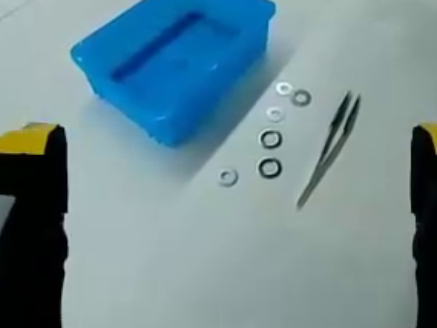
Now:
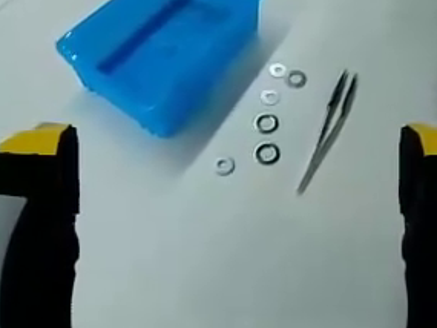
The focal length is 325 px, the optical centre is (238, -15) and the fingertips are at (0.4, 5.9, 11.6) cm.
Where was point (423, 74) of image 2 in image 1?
[426, 98]
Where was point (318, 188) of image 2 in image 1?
[318, 202]
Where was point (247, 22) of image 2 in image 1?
[256, 40]
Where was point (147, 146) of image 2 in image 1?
[154, 154]
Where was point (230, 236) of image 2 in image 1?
[230, 245]
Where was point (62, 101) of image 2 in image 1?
[74, 108]
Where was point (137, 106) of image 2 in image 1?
[146, 116]
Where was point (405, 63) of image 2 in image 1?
[409, 87]
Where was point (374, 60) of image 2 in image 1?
[379, 83]
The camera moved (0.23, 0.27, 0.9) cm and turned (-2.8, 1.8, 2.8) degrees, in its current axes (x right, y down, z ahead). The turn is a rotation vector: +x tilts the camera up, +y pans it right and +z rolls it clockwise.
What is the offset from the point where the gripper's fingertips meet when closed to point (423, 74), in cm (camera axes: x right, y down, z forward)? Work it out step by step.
Same point in image 1: (426, 98)
Lens distortion: too large to triangulate
Estimated depth ≈ 26.3 cm
Right of the camera ≈ 17.6 cm
Down from the camera ≈ 8.4 cm
Offset = (right, down, depth) − fingertips = (17.6, 8.4, 26.3) − (0.4, 5.9, 11.6) = (17.2, 2.5, 14.7) cm
If I closed now, would that point be between the fingertips? no
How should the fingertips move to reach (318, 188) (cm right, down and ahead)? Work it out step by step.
Same point in image 1: (318, 202)
Lens distortion: too large to triangulate
Estimated depth ≈ 19.0 cm
Right of the camera ≈ 5.6 cm
Down from the camera ≈ 14.2 cm
Offset = (right, down, depth) − fingertips = (5.6, 14.2, 19.0) − (0.4, 5.9, 11.6) = (5.2, 8.3, 7.4) cm
If I closed now, would that point be between the fingertips? no
